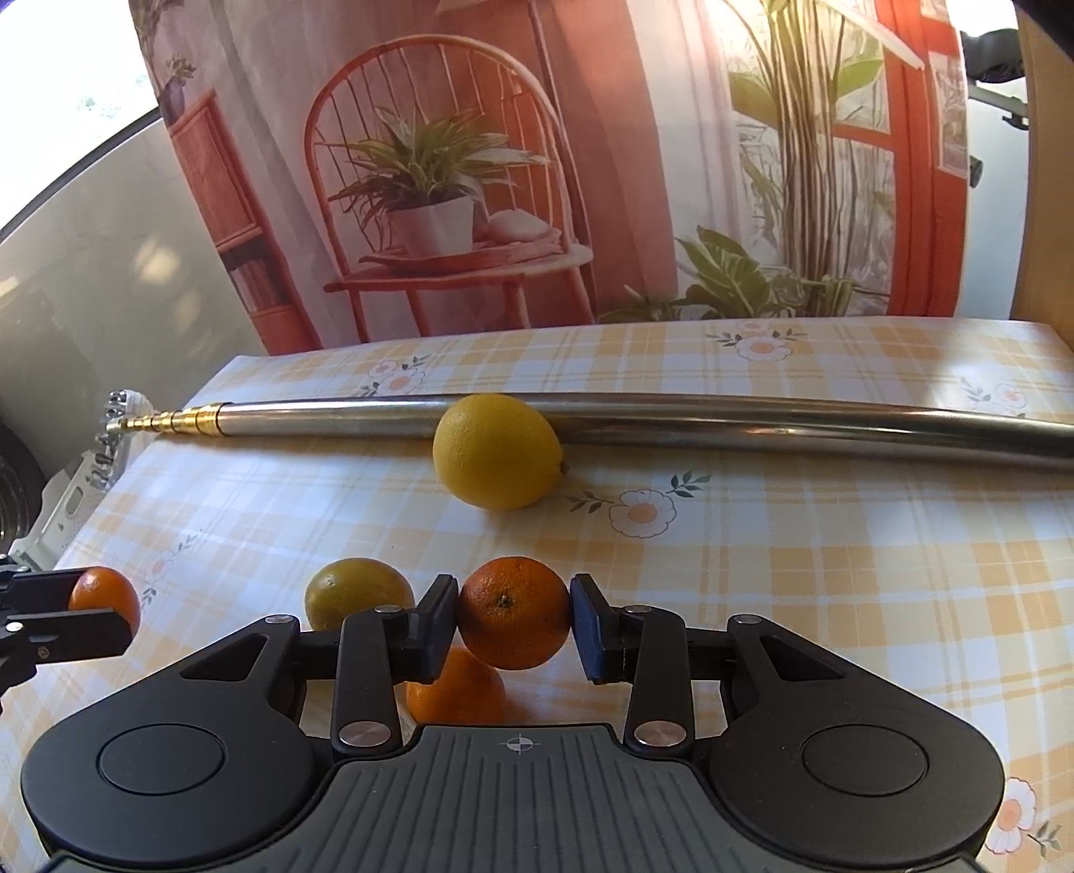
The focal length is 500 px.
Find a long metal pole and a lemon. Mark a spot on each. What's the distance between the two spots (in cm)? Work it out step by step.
Long metal pole: pixel (739, 420), depth ~ 22.2 cm
Lemon: pixel (497, 450), depth ~ 22.1 cm
Offset across the image ~ 11.5 cm
Depth offset = 22.2 - 22.1 = 0.1 cm
Distance = sqrt(offset across the image**2 + depth offset**2) = sqrt(11.5**2 + 0.1**2) = 11.5 cm
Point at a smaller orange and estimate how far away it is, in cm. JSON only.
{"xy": [514, 615], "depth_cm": 12.4}
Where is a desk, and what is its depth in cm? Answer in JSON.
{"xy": [840, 605], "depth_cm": 16.3}
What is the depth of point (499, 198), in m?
0.590
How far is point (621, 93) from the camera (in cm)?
44.0
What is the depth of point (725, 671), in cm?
8.1
